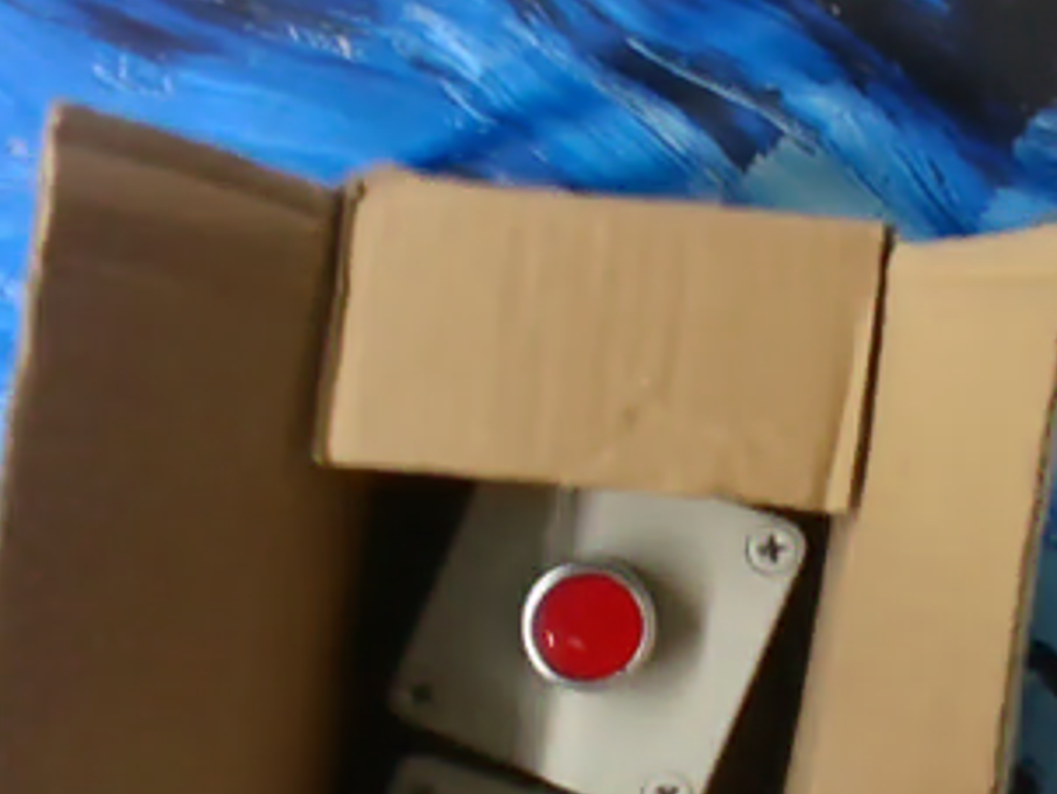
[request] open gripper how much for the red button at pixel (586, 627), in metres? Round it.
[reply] around 0.03 m
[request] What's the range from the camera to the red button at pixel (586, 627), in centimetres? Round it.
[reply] around 34 cm
